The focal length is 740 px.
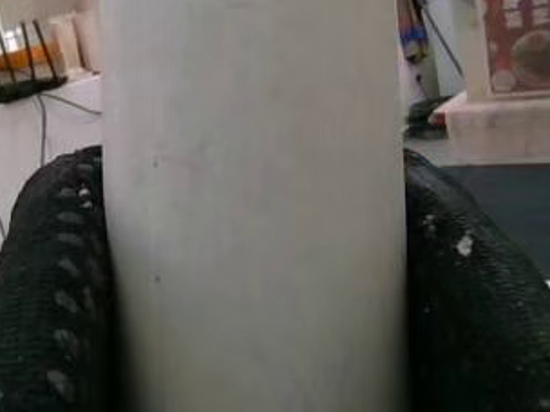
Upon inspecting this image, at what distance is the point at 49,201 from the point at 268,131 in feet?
0.08

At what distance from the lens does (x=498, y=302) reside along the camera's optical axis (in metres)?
0.07

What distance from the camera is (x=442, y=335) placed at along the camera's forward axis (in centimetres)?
7.4

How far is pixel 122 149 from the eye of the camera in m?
0.07

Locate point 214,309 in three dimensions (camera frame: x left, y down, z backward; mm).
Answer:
(6, 10, -71)

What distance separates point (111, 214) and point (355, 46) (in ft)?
0.10

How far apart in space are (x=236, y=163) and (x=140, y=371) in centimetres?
2.4

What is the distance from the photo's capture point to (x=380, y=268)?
7.5 centimetres

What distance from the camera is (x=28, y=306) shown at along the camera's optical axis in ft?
0.21

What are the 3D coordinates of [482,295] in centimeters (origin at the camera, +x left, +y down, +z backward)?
(-1.9, 0.8, -7.1)

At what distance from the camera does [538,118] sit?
3.736 ft

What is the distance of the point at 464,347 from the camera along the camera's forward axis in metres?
0.07

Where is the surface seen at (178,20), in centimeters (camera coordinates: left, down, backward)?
(0.9, -1.8, -6.8)

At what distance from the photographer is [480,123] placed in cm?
118.7

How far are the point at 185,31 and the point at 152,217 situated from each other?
0.061 ft

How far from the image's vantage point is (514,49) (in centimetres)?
116.0
